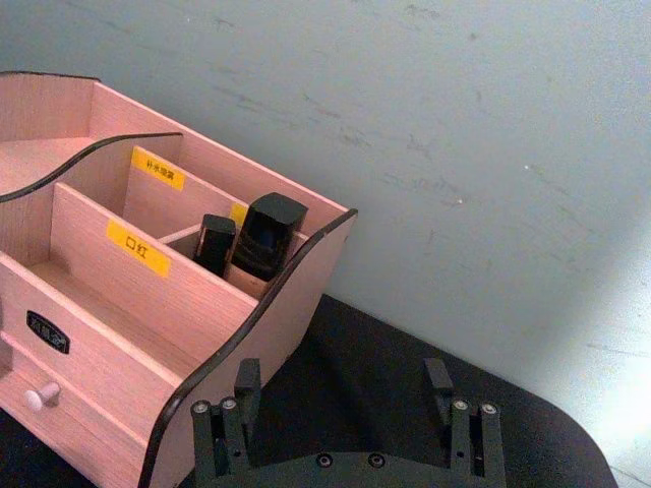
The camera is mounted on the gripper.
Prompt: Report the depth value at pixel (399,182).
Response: 38.9 centimetres

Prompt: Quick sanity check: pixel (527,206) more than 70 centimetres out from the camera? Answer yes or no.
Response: No

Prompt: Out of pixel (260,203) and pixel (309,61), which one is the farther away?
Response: Pixel (309,61)

